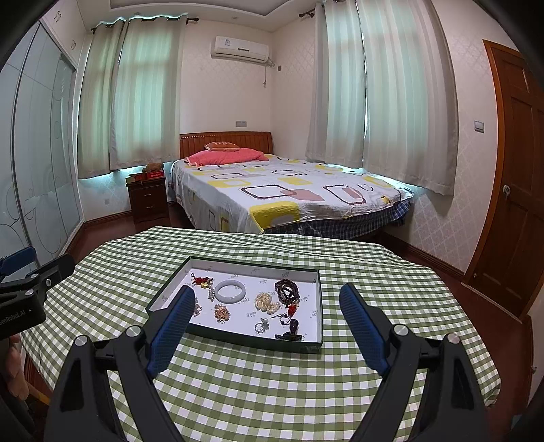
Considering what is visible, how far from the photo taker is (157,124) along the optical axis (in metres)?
2.02

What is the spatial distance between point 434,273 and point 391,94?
5.139 ft

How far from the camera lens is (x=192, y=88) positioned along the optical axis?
2114 millimetres

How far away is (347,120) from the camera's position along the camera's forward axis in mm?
1676

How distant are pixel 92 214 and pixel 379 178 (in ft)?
10.63

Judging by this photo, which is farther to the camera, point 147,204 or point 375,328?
point 147,204

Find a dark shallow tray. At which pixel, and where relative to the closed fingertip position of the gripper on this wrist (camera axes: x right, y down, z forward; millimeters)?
(235, 337), offset (-51, 134, 181)

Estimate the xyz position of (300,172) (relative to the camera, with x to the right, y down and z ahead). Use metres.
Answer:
(0.275, -0.483, 1.597)

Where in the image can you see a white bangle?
(231, 291)

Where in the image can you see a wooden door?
[513,204]

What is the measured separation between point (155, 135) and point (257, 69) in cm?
177.6

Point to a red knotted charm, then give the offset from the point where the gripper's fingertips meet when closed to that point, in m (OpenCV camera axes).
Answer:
(201, 281), offset (-0.154, 0.077, 0.341)

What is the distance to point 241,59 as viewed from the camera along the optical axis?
7.241 feet

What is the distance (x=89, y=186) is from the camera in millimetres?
1835

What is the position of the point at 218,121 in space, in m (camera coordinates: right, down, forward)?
(-0.641, -1.523, 2.504)

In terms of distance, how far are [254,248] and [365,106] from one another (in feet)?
5.98

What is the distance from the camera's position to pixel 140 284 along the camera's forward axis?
450 mm

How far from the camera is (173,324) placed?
0.08 metres

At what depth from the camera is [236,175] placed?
4.702ft

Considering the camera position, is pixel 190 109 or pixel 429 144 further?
pixel 190 109

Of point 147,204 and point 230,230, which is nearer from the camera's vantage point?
point 230,230
